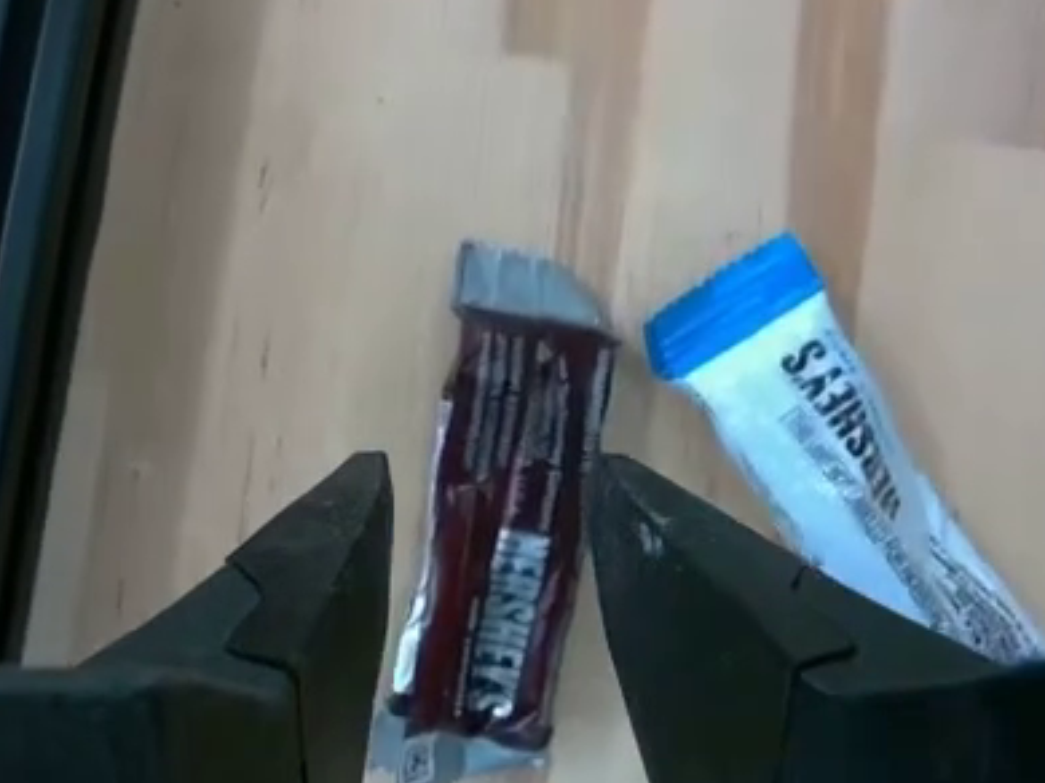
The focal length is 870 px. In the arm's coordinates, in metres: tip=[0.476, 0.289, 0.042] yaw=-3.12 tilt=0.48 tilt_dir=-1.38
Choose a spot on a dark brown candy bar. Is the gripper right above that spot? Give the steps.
Dark brown candy bar: at (502, 540)
Going straight down, the gripper lands at: (502, 490)
Gap right in the image ≈ 0.000 m
Gap up in the image ≈ -0.008 m
Image right, in the arm's axes = (cos(yaw), sin(yaw)) = (cos(-3.12), sin(-3.12)) = (-1.000, -0.022)
Image up, in the arm's axes = (-sin(yaw), cos(yaw)) = (0.022, -1.000)
Move = gap right · image right + gap up · image up = 0.000 · (-1.000, -0.022) + (-0.008) · (0.022, -1.000) = (0.000, 0.008) m
Goal = tip + move = (0.476, 0.289) + (0.000, 0.008) = (0.476, 0.297) m
Distance to move = √(0.000² + 0.008²) = 0.008 m
Lined up (within 0.02 m)? 0.008 < 0.02, so yes
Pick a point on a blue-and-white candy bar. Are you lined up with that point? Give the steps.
Blue-and-white candy bar: at (845, 462)
Going straight down, the gripper lands at: (502, 490)
Gap right in the image ≈ 0.053 m
Gap up in the image ≈ 0.004 m
Image right, in the arm's axes = (cos(yaw), sin(yaw)) = (cos(-3.12), sin(-3.12)) = (-1.000, -0.022)
Image up, in the arm's axes = (-sin(yaw), cos(yaw)) = (0.022, -1.000)
Move = gap right · image right + gap up · image up = 0.053 · (-1.000, -0.022) + 0.004 · (0.022, -1.000) = (-0.053, -0.005) m
Goal = tip + move = (0.476, 0.289) + (-0.053, -0.005) = (0.423, 0.284) m
Distance to move = √((-0.053)² + (-0.005)²) = 0.053 m
Lined up (within 0.02 m)? 0.053 ≥ 0.02, so no
